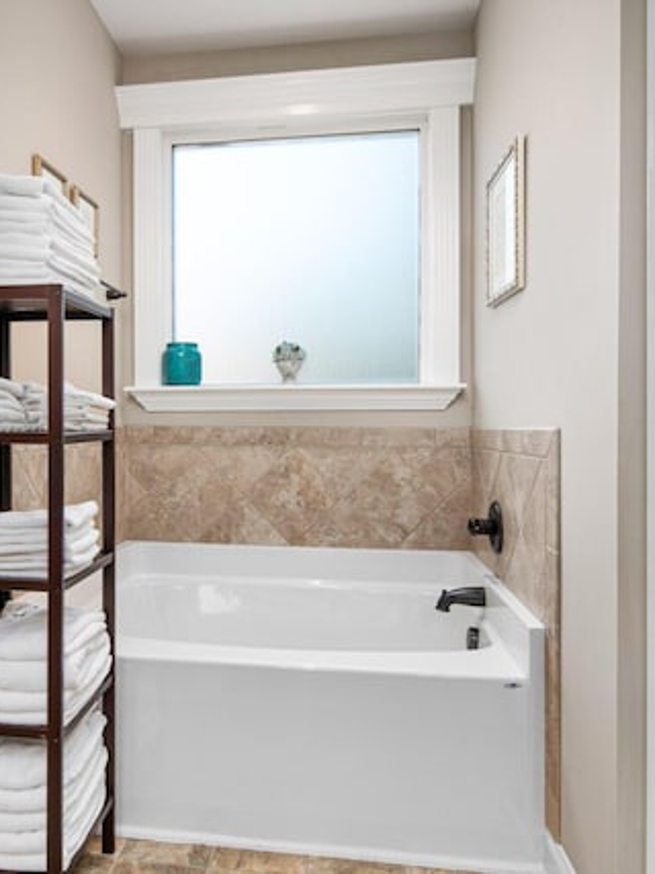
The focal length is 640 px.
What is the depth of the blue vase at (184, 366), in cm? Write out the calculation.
Opposite edges: (181, 341), (181, 386)
Real size ≈ 19.5 cm
Apparent size = 386 − 341 = 45 px
Distance = focal length × real size / apparent size = 640 × 19.5 / 45 = 277.3 cm
